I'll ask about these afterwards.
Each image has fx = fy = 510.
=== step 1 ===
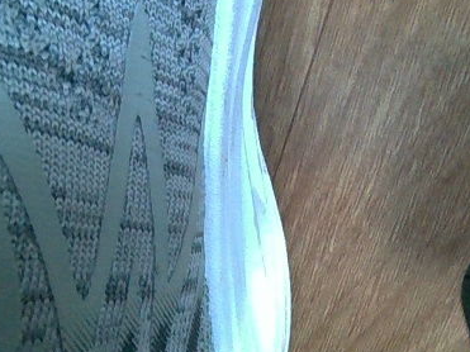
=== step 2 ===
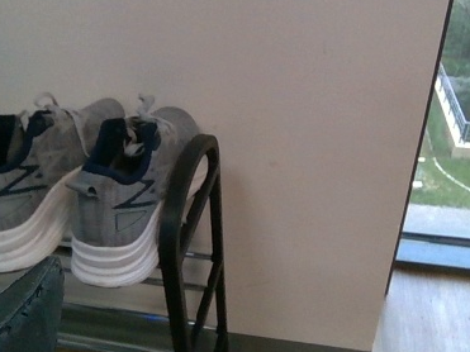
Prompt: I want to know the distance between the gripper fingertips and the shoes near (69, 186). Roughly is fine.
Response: 335 millimetres

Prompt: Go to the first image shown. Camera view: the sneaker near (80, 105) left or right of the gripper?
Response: left

